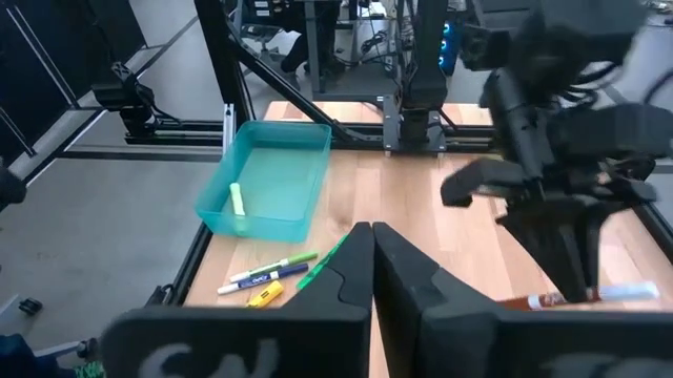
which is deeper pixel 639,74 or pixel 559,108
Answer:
pixel 639,74
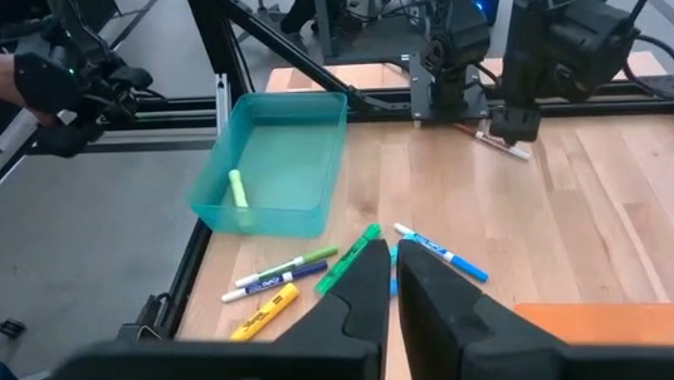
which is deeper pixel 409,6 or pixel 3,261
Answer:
pixel 409,6
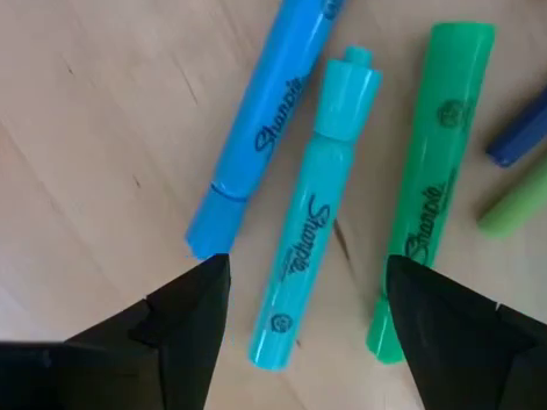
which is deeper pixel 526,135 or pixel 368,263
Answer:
pixel 368,263
